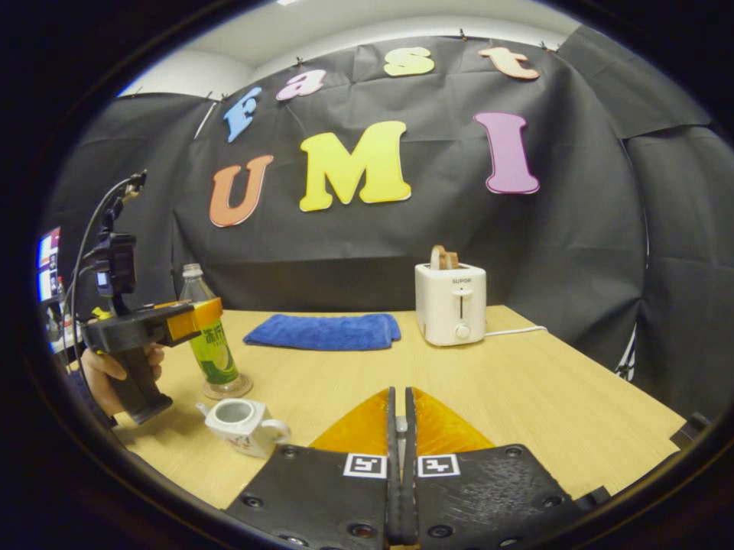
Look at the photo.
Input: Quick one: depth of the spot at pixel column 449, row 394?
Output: 0.292 meters
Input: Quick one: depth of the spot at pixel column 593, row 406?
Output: 0.168 meters
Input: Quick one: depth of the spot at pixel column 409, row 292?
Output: 0.744 meters
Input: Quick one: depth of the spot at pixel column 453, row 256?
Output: 0.540 meters
